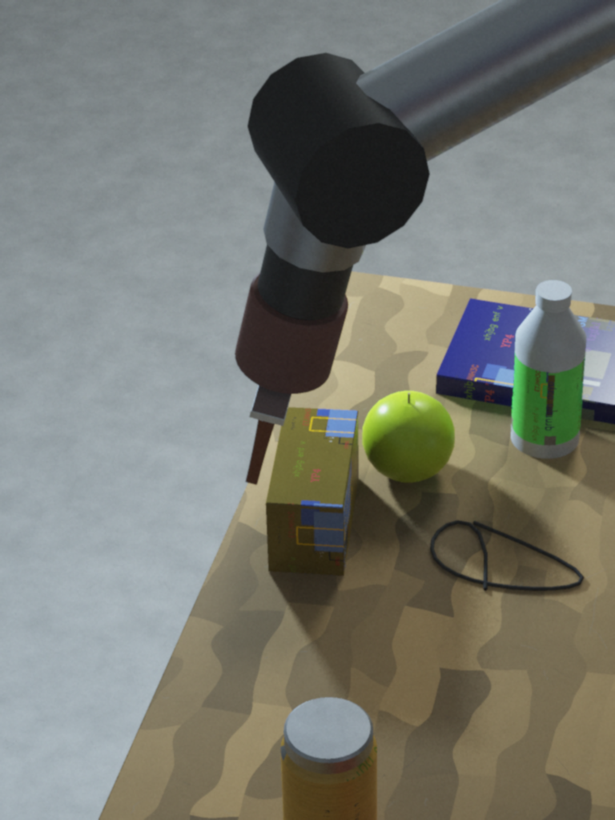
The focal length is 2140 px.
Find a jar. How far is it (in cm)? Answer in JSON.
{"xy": [329, 762], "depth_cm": 143.0}
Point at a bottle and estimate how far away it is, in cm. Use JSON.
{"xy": [548, 375], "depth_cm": 183.6}
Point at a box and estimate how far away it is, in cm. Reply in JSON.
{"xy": [313, 492], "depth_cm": 174.5}
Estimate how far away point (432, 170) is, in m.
4.081
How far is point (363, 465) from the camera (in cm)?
188.9
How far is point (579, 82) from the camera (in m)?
4.337
